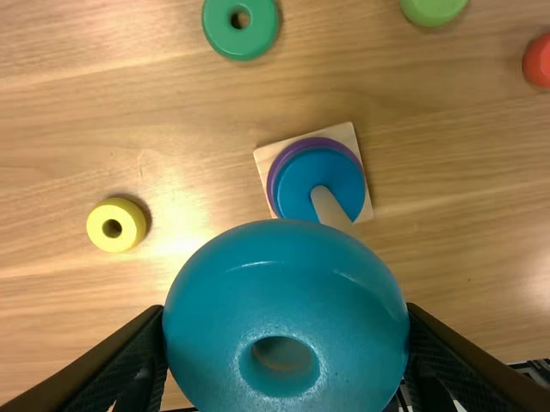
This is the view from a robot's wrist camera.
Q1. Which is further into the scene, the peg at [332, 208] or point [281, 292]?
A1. The peg at [332, 208]

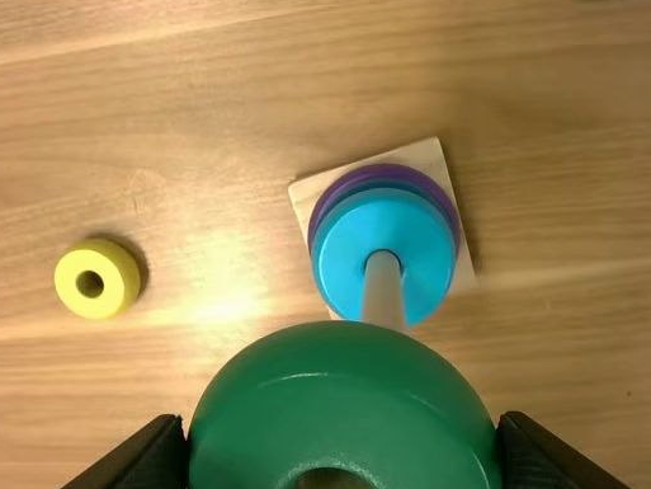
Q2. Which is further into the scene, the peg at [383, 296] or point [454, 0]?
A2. Point [454, 0]

